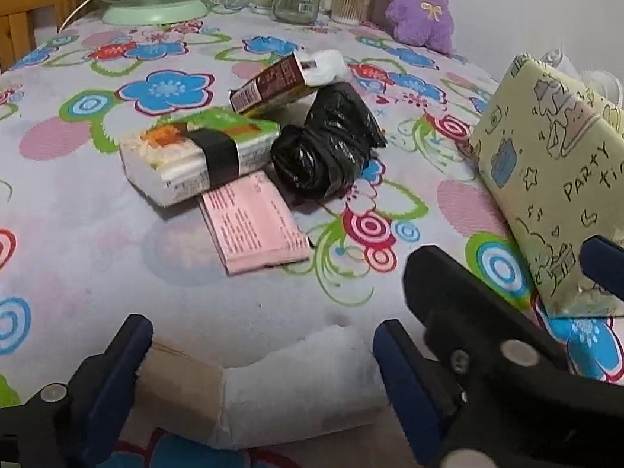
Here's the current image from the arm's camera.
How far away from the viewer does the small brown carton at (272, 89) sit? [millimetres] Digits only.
215
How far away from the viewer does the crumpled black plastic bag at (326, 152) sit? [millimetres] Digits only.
171
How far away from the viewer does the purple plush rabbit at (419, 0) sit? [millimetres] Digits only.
496
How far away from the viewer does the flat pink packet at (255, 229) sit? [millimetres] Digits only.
164
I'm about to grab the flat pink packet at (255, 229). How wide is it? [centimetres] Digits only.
3.9
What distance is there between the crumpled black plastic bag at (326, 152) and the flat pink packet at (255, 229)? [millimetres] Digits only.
50
